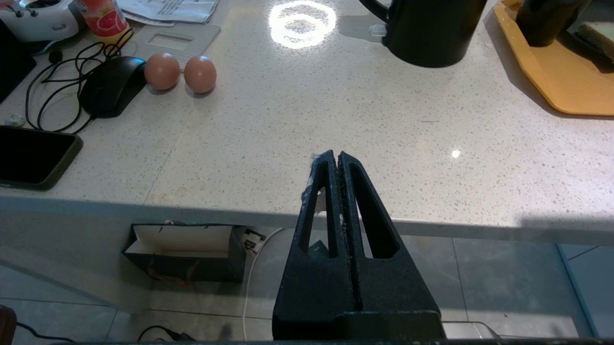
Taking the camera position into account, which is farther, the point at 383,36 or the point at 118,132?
the point at 383,36

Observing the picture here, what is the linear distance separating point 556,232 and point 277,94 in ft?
1.291

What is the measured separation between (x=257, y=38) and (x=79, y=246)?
0.741 m

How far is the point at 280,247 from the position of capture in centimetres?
127.6

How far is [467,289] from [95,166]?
1253mm

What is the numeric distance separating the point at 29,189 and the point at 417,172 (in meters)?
0.475

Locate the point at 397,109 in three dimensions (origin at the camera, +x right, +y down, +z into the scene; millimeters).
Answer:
(131, -95, 442)

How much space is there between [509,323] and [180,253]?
1.190m

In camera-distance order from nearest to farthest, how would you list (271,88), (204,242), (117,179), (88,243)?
(117,179) < (271,88) < (88,243) < (204,242)

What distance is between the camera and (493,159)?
0.394m

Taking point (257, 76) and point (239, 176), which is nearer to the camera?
point (239, 176)

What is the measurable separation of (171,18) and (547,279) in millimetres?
1500

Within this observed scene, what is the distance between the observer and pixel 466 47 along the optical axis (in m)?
0.490

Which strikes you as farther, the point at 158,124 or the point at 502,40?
the point at 502,40

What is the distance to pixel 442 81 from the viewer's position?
1.560 feet

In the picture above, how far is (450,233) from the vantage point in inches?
14.17

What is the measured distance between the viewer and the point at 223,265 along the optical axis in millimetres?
1051

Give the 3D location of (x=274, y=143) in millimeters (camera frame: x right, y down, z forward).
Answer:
(-43, -43, 412)

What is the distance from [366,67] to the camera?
0.493 m

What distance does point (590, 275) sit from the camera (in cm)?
106.3

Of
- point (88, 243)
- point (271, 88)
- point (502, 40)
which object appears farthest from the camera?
point (88, 243)

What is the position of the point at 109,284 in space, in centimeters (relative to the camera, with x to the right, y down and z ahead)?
(-61.3, 33.9, 94.8)

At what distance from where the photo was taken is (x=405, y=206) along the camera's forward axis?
35.8cm
